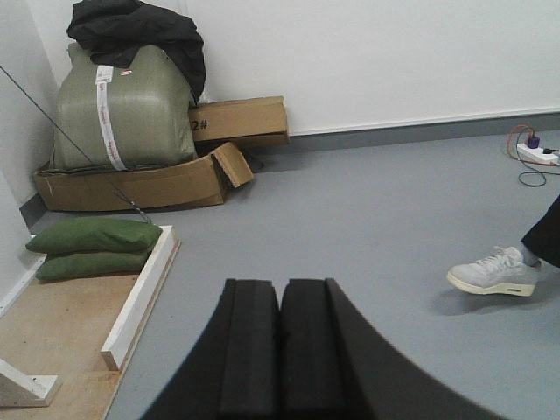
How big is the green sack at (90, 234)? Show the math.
Physical size ≈ 45.7 cm
Opposite edges: (35, 236), (160, 233)
Apparent size = √((160 - 35)² + (236 - 233)²) = 125 px
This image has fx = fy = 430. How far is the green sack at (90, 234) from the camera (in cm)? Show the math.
Distance from the camera = focal length × physical size / apparent size = 430 × 45.7 / 125 = 157.2 cm
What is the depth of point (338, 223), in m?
1.82
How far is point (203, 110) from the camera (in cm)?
219.6
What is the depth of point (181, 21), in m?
2.02
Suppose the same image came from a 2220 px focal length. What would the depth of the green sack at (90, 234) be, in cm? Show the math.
Distance from the camera = focal length × physical size / apparent size = 2220 × 45.7 / 125 = 811.6 cm
